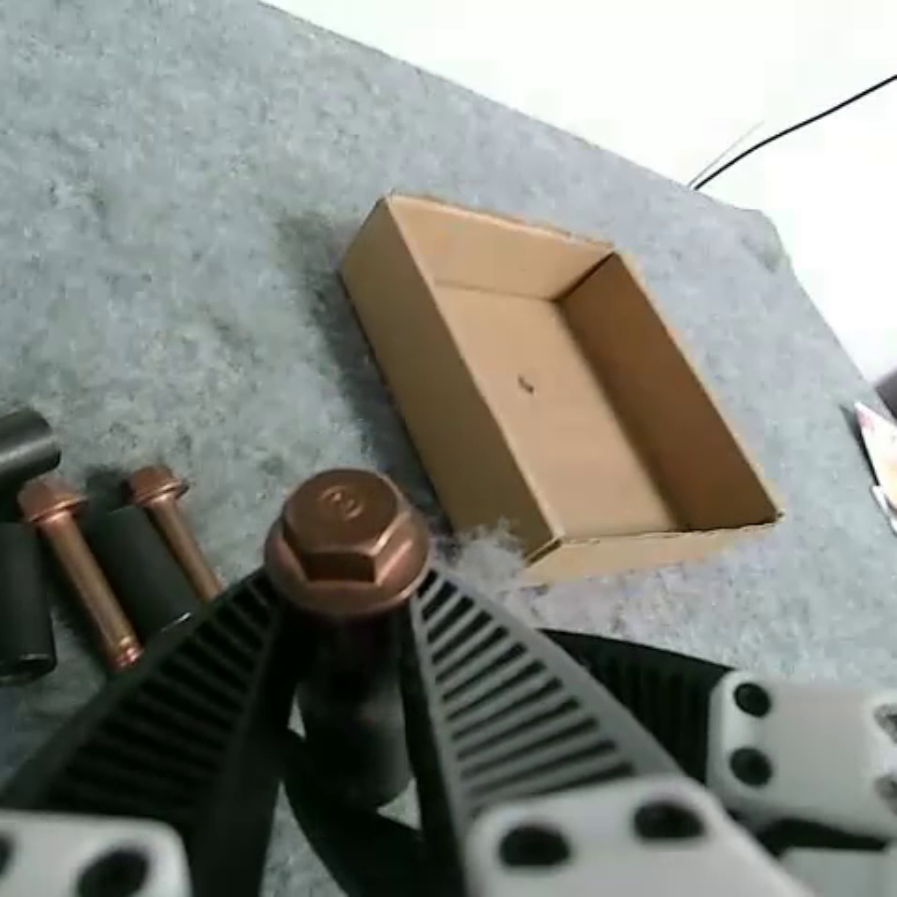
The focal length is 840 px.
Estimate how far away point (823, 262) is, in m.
0.79
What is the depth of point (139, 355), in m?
0.26
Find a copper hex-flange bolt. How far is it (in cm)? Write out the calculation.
Location: (348, 541)
Edges: (285, 508), (418, 584)
Span in pixels = √((418 - 285)² + (584 - 508)²) = 153 px
Real span ≈ 2.0 cm
Depth = focal length · real span / span in pixels = 840 · 2.0 / 153 = 11.0 cm
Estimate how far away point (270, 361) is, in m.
0.28
